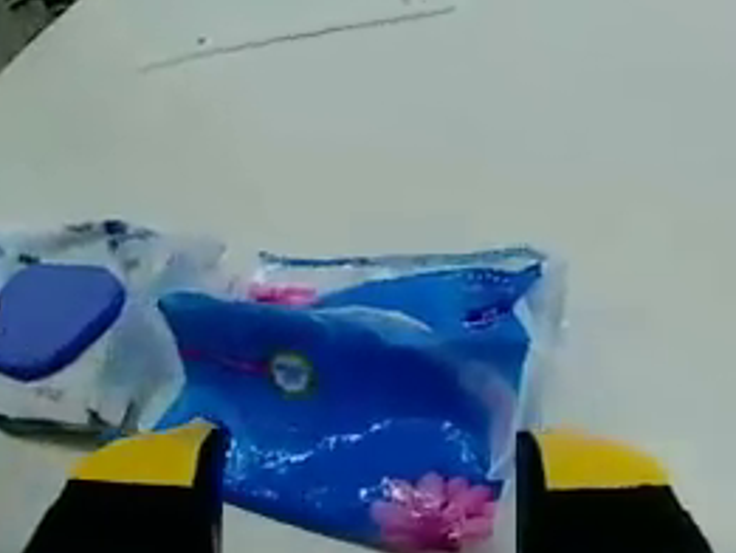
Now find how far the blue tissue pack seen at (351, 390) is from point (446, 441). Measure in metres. 0.038 metres
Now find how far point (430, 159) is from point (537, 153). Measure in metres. 0.052 metres
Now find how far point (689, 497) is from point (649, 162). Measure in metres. 0.141 metres
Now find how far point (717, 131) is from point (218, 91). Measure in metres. 0.329 metres
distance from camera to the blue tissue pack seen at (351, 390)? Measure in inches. 7.8 inches
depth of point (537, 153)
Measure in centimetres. 25.5 centimetres
